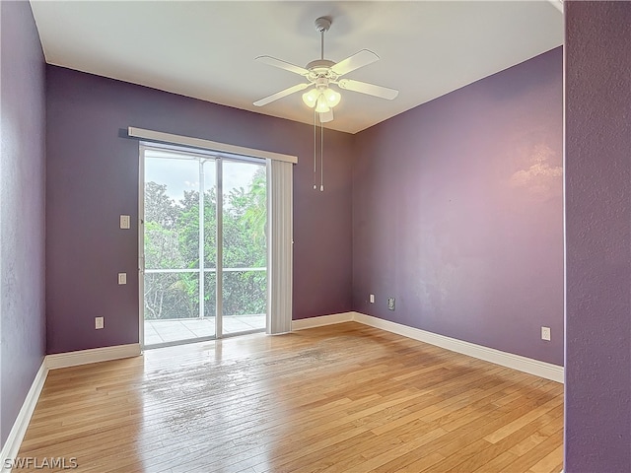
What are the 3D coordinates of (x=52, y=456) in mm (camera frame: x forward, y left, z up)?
(1882, 1409, -1182)

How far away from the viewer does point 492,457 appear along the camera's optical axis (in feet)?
6.23

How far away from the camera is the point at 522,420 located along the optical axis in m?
2.29

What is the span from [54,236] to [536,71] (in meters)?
4.53

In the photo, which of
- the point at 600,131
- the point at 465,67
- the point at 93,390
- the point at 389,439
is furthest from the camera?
the point at 465,67

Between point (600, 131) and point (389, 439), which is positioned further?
point (389, 439)

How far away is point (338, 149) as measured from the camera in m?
5.07

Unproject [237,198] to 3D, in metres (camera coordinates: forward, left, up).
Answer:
(4.38, 0.98, 0.47)

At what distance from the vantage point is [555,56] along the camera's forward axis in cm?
290

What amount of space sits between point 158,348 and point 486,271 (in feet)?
11.5

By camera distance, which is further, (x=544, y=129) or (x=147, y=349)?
(x=147, y=349)

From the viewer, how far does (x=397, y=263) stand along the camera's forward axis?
4.47 meters

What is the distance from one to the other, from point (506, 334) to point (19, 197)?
3.96 m

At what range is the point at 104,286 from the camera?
3441mm

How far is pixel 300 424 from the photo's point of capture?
2236 mm

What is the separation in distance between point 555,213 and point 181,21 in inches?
130

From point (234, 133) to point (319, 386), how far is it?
2987 mm

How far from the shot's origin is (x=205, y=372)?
122 inches

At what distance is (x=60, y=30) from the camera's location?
8.71ft

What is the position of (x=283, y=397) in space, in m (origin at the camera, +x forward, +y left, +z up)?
(2.62, 0.24, -1.20)

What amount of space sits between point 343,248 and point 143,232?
8.74 ft

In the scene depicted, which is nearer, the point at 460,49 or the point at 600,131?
the point at 600,131

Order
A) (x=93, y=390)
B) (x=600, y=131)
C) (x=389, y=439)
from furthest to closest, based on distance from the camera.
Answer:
(x=93, y=390)
(x=389, y=439)
(x=600, y=131)
